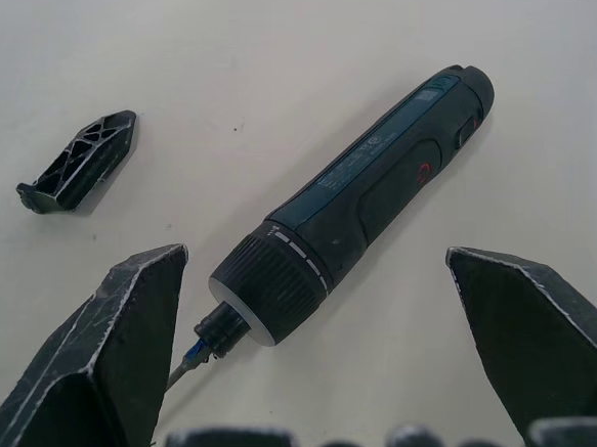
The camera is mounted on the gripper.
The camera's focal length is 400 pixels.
Checking point (380,283) against point (454,184), the one with less depth is point (380,283).
The distance from the camera to point (323,307) is 15.3 centimetres.
Looking at point (595,325) and point (252,121), the camera sits closer to point (595,325).
In this image, the depth of point (0,230) is roughly 17.3 centimetres.
The straight-line distance between point (454,184) and point (252,121) is 10.2 centimetres.
The camera is separated from point (336,259) by 14.0 centimetres.
The actual distance between point (0,230) and point (323,307) is close to 14.4 centimetres.
